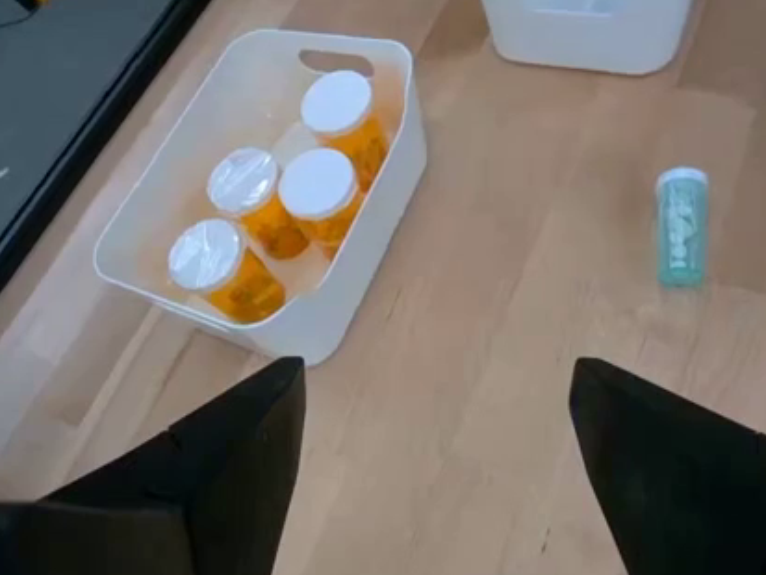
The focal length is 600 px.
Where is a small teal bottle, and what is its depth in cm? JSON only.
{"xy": [681, 188], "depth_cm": 33.3}
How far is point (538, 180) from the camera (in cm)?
38.9
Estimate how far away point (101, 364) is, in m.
0.420
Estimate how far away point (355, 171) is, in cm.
34.6
